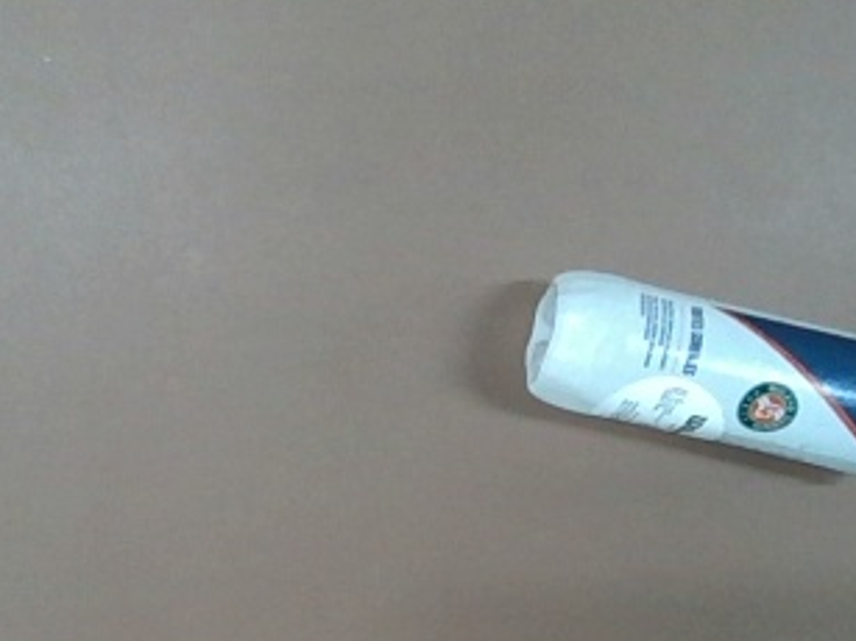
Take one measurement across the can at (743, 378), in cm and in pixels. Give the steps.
Real span ~ 7.0 cm
Edges: (728, 443), (759, 313)
Span in pixels = sqrt((759 - 728)**2 + (443 - 313)**2) = 134 px
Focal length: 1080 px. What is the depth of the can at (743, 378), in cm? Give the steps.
Depth = focal length * real span / span in pixels = 1080 * 7.0 / 134 = 56.4 cm
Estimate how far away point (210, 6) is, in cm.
60.3
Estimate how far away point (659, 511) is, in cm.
63.9
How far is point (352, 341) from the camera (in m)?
0.629
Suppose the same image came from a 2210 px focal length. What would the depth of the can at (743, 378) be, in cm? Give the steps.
Depth = focal length * real span / span in pixels = 2210 * 7.0 / 134 = 115.4 cm
